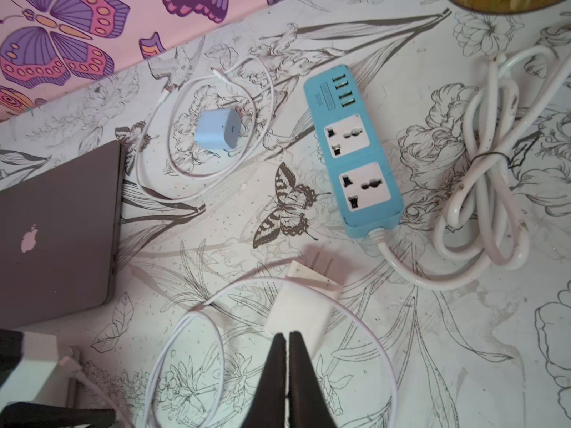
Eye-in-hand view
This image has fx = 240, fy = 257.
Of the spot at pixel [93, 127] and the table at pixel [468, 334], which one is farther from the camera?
spot at pixel [93, 127]
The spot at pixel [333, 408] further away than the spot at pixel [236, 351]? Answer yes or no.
No
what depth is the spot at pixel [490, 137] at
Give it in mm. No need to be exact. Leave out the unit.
192
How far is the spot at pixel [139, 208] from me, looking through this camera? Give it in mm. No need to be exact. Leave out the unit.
315
